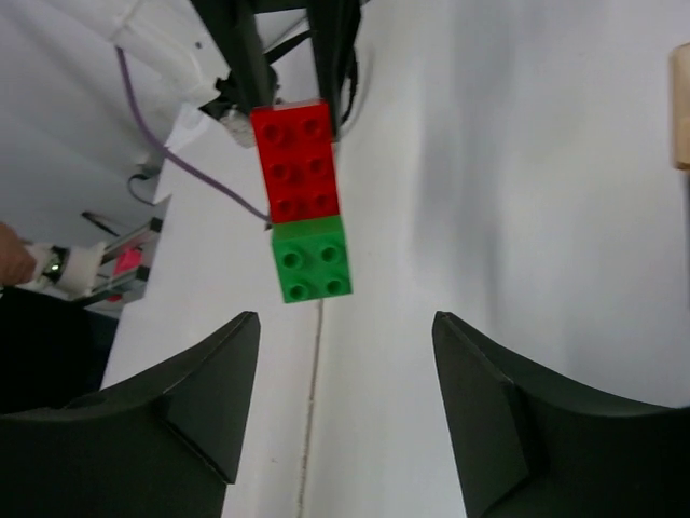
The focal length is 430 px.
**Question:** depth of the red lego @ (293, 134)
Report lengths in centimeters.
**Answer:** Close to 17.6 centimeters.

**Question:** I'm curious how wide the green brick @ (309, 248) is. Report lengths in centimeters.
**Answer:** It's about 3.0 centimeters across.

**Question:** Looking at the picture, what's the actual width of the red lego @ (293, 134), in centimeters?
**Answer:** It measures about 3.0 centimeters.

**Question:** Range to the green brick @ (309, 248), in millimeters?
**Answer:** 179 millimeters or so.

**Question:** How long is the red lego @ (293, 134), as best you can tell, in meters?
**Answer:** I'd guess 0.049 meters.

